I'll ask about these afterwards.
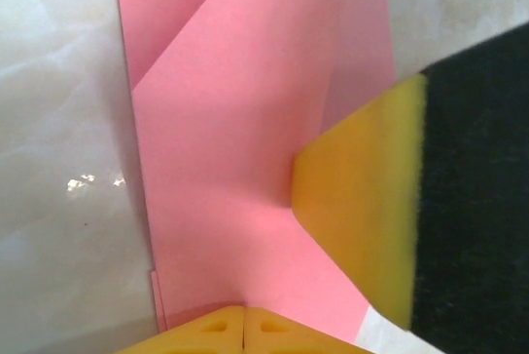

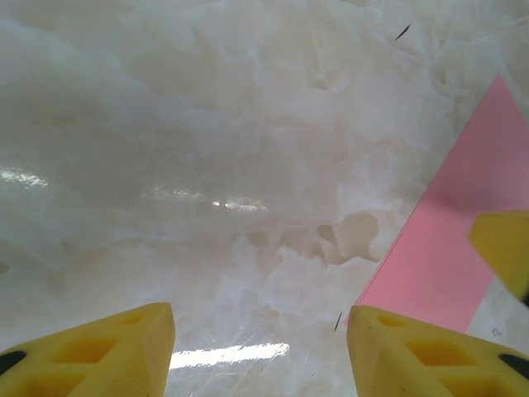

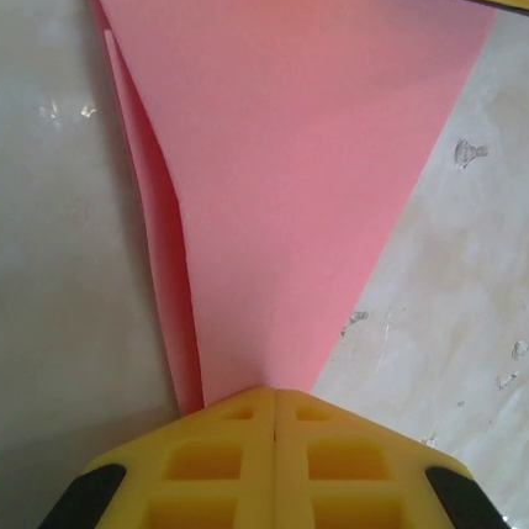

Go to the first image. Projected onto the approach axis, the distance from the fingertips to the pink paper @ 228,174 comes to 1.5 cm.
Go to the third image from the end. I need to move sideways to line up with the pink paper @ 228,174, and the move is 0.4 cm to the left.
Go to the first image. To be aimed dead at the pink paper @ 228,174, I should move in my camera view up.
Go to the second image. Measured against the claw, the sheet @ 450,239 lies right.
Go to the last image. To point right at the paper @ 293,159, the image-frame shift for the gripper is up.
